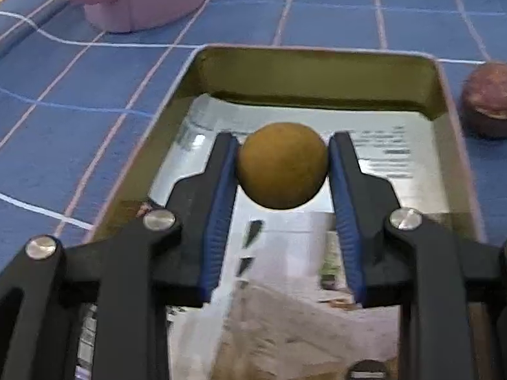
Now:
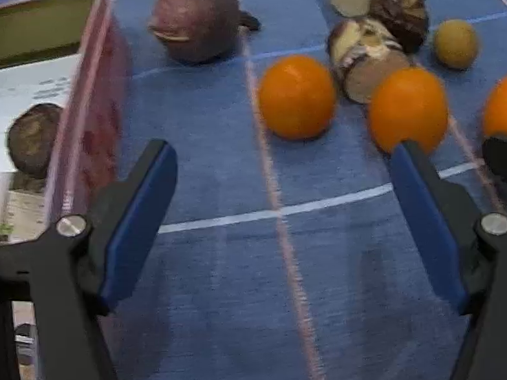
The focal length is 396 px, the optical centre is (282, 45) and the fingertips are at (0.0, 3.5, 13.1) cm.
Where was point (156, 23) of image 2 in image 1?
[479, 100]
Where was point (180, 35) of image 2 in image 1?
[500, 114]
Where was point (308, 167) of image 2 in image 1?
out of view
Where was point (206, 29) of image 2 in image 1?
out of view
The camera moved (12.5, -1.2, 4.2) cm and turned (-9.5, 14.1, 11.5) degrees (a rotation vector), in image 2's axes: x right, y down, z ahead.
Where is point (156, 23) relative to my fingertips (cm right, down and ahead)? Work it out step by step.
Match in image 1: (479, 100)
Lens distortion: too large to triangulate
Depth ~ 19.3 cm
Right of the camera ~ -6.4 cm
Down from the camera ~ -1.1 cm
Offset = (right, down, depth) - fingertips = (-6.4, -1.1, 19.3) - (0.0, 3.5, 13.1) = (-6.4, -4.6, 6.2) cm
If I closed now, would that point be between the fingertips? no
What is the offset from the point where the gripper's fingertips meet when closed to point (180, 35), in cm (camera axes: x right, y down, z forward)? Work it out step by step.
Match in image 1: (500, 114)
Lens distortion: too large to triangulate
Depth ~ 19.0 cm
Right of the camera = (x - centre x) * depth / focal length = (180 - 282) * 19.0 / 396 = -4.9 cm
Down from the camera = (y - centre y) * depth / focal length = (35 - 45) * 19.0 / 396 = -0.5 cm
Offset = (right, down, depth) - fingertips = (-4.9, -0.5, 19.0) - (0.0, 3.5, 13.1) = (-4.9, -4.0, 5.9) cm
If I closed now, would that point be between the fingertips? no
